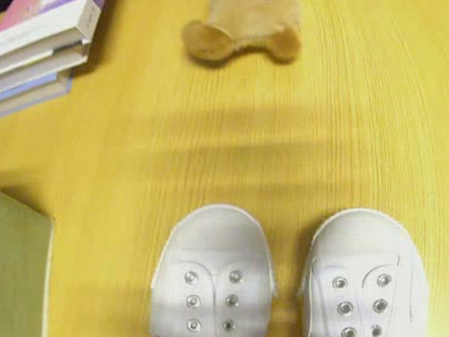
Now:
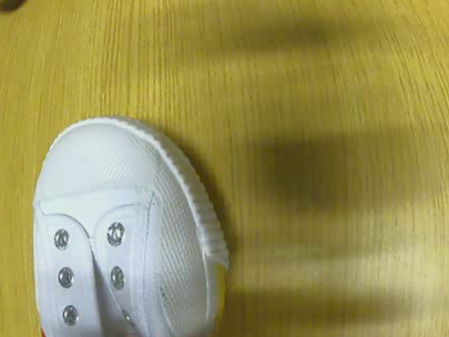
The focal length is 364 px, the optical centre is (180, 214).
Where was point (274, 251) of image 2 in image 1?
out of view
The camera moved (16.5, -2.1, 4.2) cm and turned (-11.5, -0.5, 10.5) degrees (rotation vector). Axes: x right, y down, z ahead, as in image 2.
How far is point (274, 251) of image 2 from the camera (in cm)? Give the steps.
Same point in image 1: out of view, so can't triangulate
Estimated depth ≈ 17.5 cm
